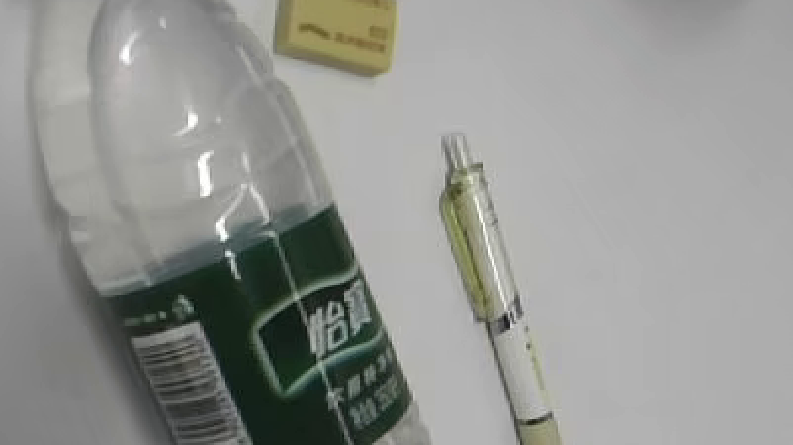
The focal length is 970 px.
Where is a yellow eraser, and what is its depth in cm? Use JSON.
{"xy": [331, 22], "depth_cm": 26.2}
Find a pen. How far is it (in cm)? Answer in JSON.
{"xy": [471, 218], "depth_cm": 29.1}
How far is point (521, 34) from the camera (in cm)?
31.0
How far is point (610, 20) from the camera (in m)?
0.33
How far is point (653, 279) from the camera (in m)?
0.34
